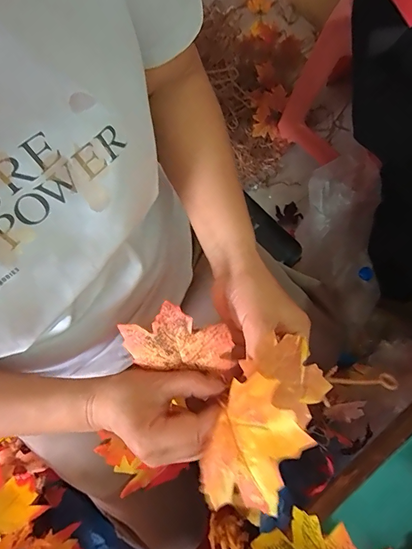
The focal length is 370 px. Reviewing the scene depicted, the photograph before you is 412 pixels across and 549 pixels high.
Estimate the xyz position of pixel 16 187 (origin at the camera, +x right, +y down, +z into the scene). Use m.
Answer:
(-0.122, -0.056, 0.241)

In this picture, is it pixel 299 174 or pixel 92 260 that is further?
pixel 299 174

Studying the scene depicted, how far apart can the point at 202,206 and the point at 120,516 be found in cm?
44.5

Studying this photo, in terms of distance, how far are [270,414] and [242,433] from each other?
2.6 centimetres

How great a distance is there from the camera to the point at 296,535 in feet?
0.97

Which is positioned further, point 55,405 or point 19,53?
point 55,405

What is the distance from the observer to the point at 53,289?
0.29 m

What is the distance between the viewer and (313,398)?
29.0cm

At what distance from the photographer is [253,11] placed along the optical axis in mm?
1342

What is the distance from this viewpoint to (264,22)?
1312 mm

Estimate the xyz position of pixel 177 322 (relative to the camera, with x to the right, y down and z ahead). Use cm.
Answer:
(-2.3, 3.9, 30.0)

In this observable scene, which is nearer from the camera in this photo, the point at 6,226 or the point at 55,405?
the point at 6,226

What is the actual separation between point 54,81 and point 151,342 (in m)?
0.20

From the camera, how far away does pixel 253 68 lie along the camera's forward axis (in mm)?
1126

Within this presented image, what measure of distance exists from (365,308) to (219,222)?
63.8cm

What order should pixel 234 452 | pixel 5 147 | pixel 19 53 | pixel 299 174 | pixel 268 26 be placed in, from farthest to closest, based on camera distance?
1. pixel 268 26
2. pixel 299 174
3. pixel 234 452
4. pixel 5 147
5. pixel 19 53

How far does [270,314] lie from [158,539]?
15.85 inches

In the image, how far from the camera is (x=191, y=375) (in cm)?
31.4

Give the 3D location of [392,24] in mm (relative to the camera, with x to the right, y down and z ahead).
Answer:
(276, -371, 555)

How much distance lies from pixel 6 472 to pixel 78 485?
172 mm

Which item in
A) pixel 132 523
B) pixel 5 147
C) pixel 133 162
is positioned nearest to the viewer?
pixel 5 147

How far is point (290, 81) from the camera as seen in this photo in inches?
45.35

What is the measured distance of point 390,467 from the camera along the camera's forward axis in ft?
1.05
